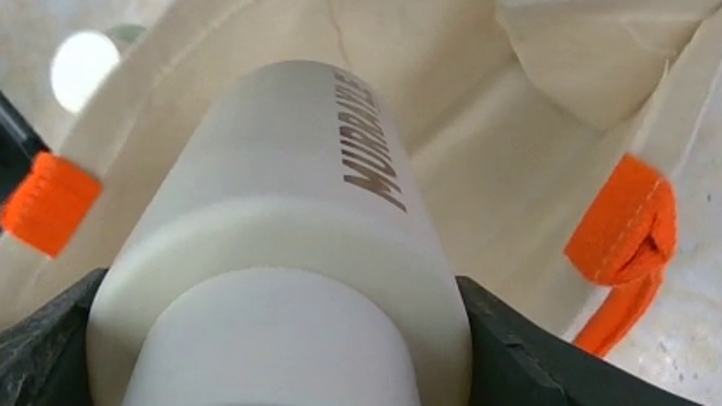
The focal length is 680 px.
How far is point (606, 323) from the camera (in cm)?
23.8
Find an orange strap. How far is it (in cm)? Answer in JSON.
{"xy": [52, 200], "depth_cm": 28.1}
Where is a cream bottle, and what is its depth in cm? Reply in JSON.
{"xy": [280, 349], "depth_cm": 8.7}
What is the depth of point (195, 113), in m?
0.30
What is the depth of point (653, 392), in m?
0.08
